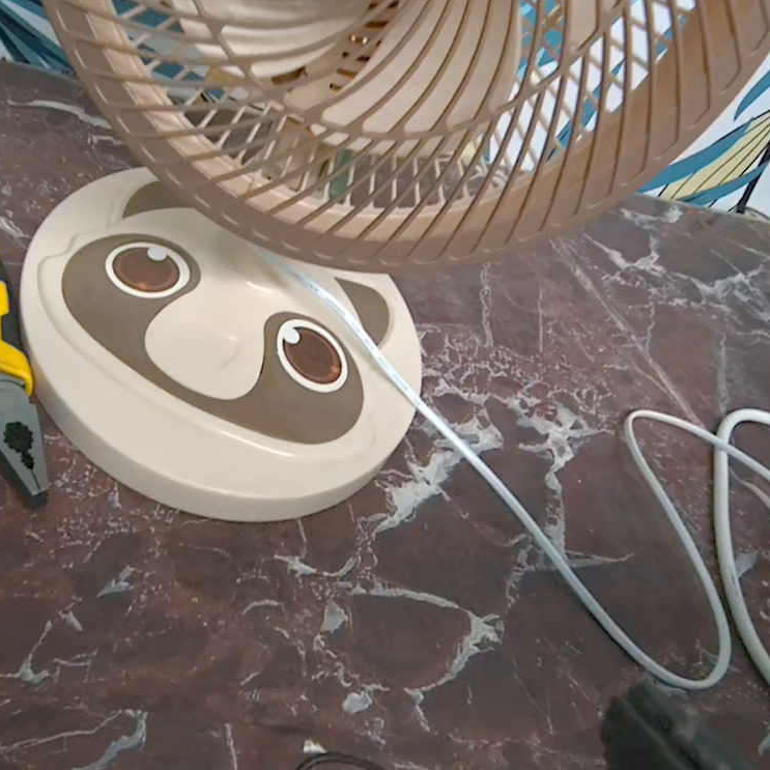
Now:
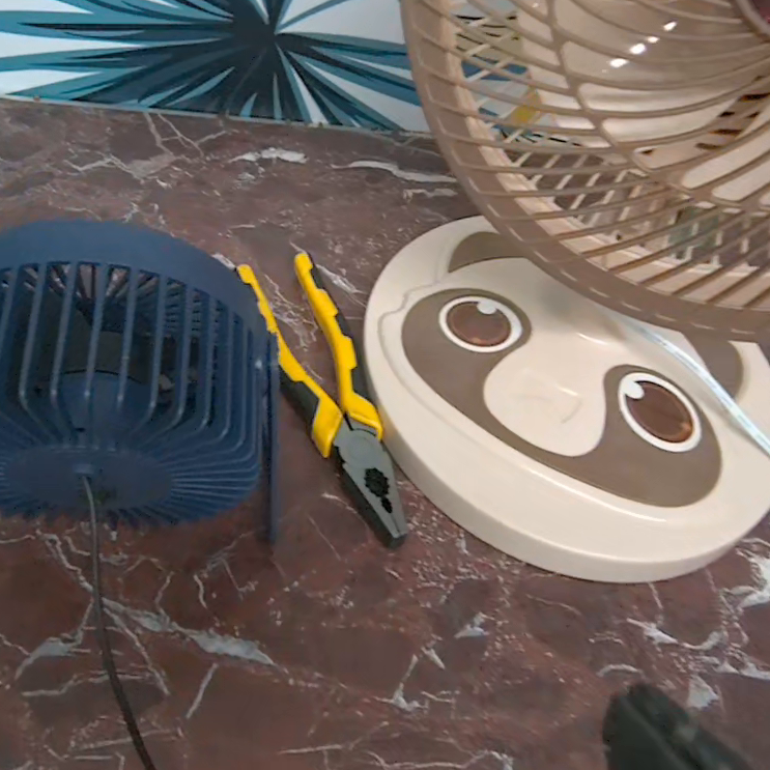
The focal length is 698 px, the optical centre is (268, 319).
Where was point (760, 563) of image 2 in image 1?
[393, 492]
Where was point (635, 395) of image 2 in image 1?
[292, 340]
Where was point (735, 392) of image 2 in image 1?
[379, 337]
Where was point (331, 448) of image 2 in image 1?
out of view
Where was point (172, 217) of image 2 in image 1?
out of view
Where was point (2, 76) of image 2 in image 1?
out of view
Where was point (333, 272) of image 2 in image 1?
out of view
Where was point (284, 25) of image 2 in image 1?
out of view
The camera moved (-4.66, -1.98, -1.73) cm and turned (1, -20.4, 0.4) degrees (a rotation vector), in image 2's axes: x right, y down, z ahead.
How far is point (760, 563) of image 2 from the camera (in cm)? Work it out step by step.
Match in image 1: (393, 492)
Lens distortion: small, but non-square pixels can throw off triangulation
Estimated depth ~ 32.4 cm
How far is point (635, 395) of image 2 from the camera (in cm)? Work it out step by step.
Match in image 1: (292, 340)
Lens distortion: small
With the camera's turn undone = (292, 340) rotated by (-1, 20.4, -0.4) degrees = (556, 353)
Disparity in x = 556 - 635 = -79 px
Pixels from centre = 556 - 268 = 288 px
Depth = (focal length * move right - pixels from centre * move ahead) / disparity = (698 * (-4.66) - 288 * (-1.73)) / (-79) = (-3252.68 - (-498.24)) / (-79) = -2754.44 / (-79) = 34.9 cm
